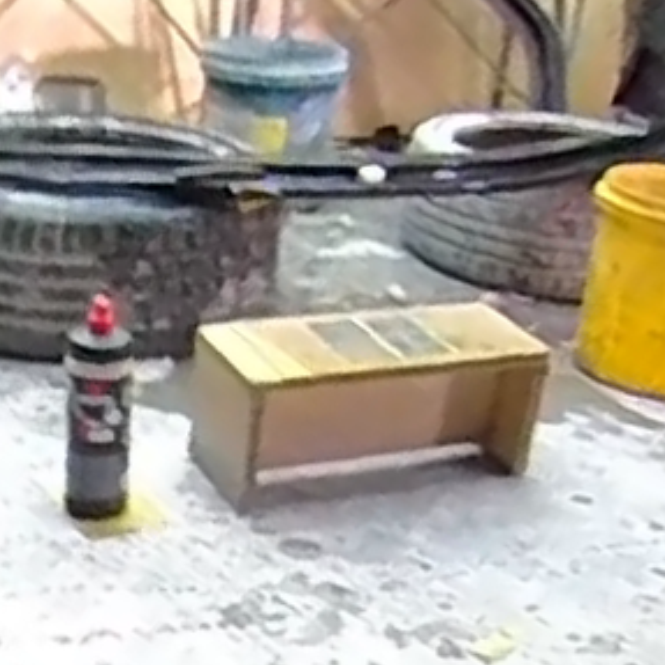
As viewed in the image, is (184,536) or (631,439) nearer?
(184,536)

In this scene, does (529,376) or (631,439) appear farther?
(631,439)

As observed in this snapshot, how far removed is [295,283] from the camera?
2649 millimetres

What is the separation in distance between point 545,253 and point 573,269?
6.0 centimetres

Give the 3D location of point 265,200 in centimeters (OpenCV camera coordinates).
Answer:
(-10.6, -20.5, 216.1)

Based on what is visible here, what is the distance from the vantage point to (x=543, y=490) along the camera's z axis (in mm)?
1922

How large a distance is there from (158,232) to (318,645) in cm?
80.7

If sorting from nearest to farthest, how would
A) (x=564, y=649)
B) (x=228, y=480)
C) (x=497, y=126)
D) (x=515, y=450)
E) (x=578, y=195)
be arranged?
(x=564, y=649) → (x=228, y=480) → (x=515, y=450) → (x=578, y=195) → (x=497, y=126)

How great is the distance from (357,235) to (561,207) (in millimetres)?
438

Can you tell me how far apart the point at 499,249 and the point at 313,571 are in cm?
114.1

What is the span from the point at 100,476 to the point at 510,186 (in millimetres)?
1122

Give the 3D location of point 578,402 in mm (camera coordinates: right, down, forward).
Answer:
(383, 111, 2200)

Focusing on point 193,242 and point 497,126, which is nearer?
point 193,242

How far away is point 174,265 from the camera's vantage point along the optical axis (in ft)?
6.947

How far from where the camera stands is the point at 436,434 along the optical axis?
1869 millimetres

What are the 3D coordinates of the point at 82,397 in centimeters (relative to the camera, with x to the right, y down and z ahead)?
(-30.3, 7.8, 164.4)

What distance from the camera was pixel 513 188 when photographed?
2.520m

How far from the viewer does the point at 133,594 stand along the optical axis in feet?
5.041

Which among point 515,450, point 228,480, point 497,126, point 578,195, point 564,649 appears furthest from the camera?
point 497,126

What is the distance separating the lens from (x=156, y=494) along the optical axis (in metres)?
1.761

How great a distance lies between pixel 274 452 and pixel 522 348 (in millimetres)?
388

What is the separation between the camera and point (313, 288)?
104.73 inches

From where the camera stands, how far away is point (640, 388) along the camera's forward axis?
7.769 feet
